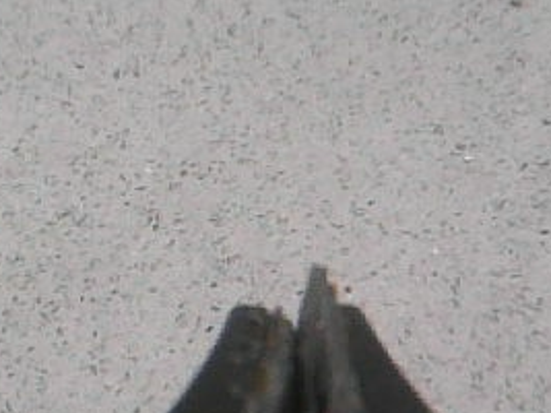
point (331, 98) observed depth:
0.35 meters
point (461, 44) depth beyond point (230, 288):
0.05 meters
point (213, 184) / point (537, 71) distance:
0.12 meters
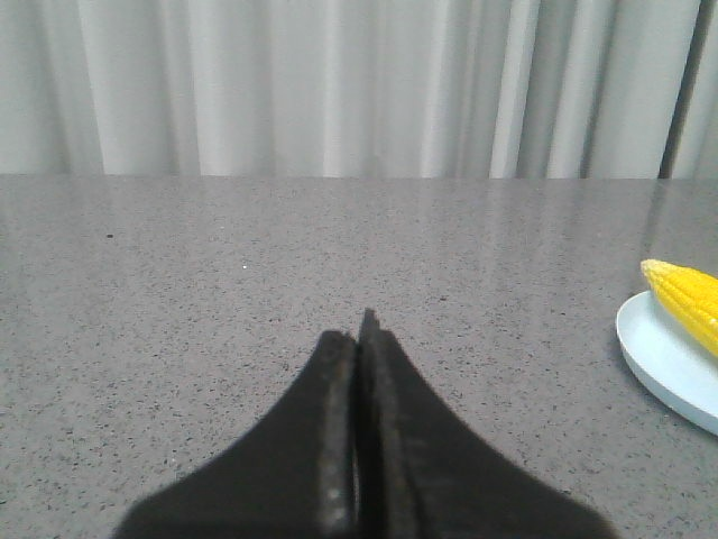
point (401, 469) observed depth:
0.07 meters
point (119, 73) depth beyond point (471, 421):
0.38 meters
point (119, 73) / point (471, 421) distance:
0.63 meters
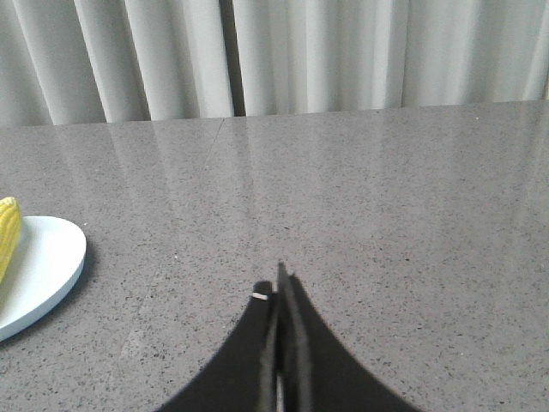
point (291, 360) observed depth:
0.08 meters
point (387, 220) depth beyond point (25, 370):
0.13 meters
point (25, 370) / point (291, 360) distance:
0.32 meters
